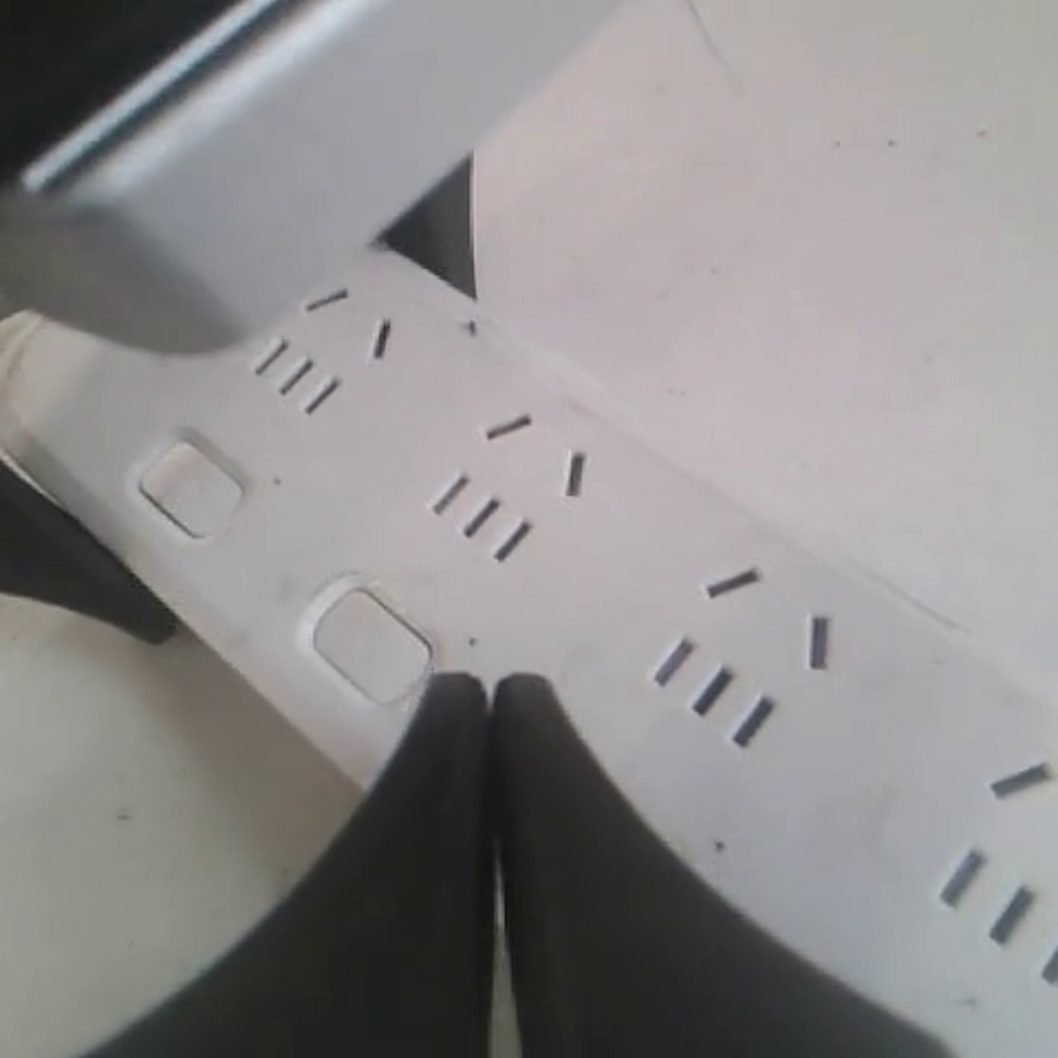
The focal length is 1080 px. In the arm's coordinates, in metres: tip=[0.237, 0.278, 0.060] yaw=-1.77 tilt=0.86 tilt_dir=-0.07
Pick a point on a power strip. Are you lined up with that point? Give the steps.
Power strip: pixel (649, 576)
Where the gripper would land if lowered straight down: (495, 836)
Error right in the picture ≈ 0.022 m
Error up in the picture ≈ 0.026 m
Picture right, in the arm's axes = (cos(yaw), sin(yaw)) = (cos(-1.77), sin(-1.77)) = (-0.198, -0.980)
Picture up, in the arm's axes = (-sin(yaw), cos(yaw)) = (0.980, -0.198)
Move = error right × picture right + error up × picture up = 0.022 × (-0.198, -0.980) + 0.026 × (0.980, -0.198) = (0.021, -0.027) m
Target = tip + move = (0.237, 0.278) + (0.021, -0.027) = (0.258, 0.251) m
Distance to move = √(0.021² + (-0.027)²) = 0.034 m
Lined up (within 0.02 m)? 0.034 ≥ 0.02, so no
